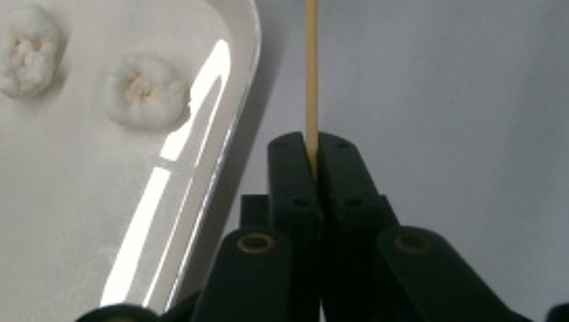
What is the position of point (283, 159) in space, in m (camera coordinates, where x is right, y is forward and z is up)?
(0.000, 0.093, 0.000)

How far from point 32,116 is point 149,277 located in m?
0.06

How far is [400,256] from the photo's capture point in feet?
0.22

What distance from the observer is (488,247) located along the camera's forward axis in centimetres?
13.8

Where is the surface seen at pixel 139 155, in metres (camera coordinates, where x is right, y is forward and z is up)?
(-0.044, 0.135, 0.002)

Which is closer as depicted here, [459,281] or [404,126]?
[459,281]

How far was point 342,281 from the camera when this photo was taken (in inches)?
3.00

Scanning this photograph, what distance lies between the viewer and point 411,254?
6.8 cm

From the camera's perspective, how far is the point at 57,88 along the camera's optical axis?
13.6 centimetres

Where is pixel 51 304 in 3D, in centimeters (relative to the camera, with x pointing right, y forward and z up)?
(-6.9, 13.1, -4.2)

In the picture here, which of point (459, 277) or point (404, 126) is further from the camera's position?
point (404, 126)

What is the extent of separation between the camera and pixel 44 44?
13.0 centimetres

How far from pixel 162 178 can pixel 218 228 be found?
0.02 meters

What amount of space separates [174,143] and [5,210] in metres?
0.06

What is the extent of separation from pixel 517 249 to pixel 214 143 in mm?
95

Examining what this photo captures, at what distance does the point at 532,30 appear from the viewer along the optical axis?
0.14 m

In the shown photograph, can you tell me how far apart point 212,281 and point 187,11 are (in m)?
0.10

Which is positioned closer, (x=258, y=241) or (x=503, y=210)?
(x=258, y=241)

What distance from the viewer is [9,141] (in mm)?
134

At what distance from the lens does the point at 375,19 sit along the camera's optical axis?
14.3 centimetres
